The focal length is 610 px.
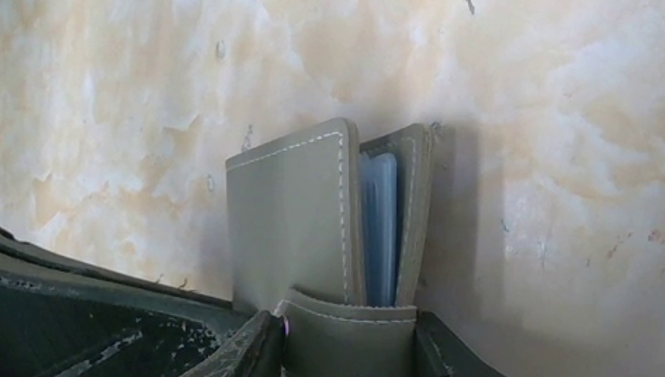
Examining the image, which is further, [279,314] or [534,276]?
[279,314]

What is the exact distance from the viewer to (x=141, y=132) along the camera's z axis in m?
0.264

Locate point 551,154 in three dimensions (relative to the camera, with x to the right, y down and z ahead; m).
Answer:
(0.047, -0.007, 0.129)

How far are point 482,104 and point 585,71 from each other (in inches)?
0.98

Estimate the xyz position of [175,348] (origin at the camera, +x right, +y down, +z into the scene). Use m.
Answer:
(-0.044, 0.045, 0.171)

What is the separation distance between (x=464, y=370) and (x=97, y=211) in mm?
234

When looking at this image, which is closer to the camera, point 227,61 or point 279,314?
point 279,314

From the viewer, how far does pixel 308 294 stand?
0.490ft

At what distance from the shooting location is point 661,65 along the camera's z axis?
11.4cm

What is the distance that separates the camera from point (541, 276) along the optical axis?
0.128 metres

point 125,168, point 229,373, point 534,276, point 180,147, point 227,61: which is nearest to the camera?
point 229,373

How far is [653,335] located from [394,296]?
2.15 inches

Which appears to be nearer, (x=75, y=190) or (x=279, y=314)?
(x=279, y=314)

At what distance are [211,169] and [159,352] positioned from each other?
0.075 meters

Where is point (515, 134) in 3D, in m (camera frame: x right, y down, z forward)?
(0.041, -0.012, 0.135)

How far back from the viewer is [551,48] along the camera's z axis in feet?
0.429

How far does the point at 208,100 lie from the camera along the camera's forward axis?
22.8 cm

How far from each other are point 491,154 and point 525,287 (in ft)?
0.103

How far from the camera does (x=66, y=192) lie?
1.048 feet

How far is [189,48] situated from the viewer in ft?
0.785

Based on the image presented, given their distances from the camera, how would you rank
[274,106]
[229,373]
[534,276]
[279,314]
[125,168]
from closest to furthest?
[229,373] < [534,276] < [279,314] < [274,106] < [125,168]

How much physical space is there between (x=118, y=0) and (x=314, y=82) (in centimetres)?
14.5

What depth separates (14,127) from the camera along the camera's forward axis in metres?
0.384
